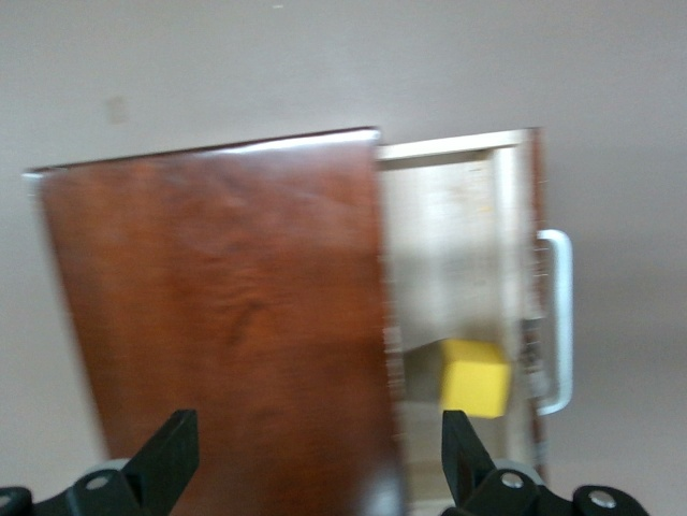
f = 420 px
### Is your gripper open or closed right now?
It's open.

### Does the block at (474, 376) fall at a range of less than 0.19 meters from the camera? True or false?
False.

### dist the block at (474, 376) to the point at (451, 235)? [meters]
0.118 meters.

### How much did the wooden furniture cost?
I can't tell from a photo.

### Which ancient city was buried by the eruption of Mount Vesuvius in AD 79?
Pompeii was buried by that eruption, along with nearby Herculaneum.

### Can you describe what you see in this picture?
A slightly blurry view shows a reddish-brown wooden cabinet with a pale interior, a yellow block inside it, a light-coloured handle on the right and two black gripper fingers at the bottom.

